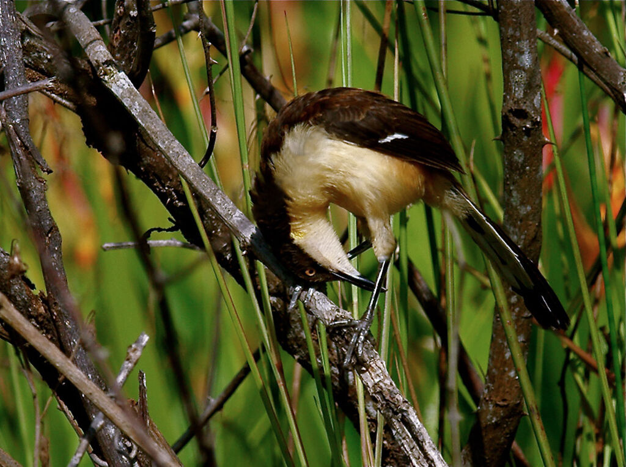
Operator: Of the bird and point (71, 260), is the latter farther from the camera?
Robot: yes
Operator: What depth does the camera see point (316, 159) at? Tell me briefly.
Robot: It's roughly 52.8cm from the lens.
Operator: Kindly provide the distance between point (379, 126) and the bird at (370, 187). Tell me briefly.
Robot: Just about 3.4cm.
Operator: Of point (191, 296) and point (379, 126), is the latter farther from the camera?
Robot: no
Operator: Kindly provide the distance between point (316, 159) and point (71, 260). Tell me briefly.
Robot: roughly 19.9cm
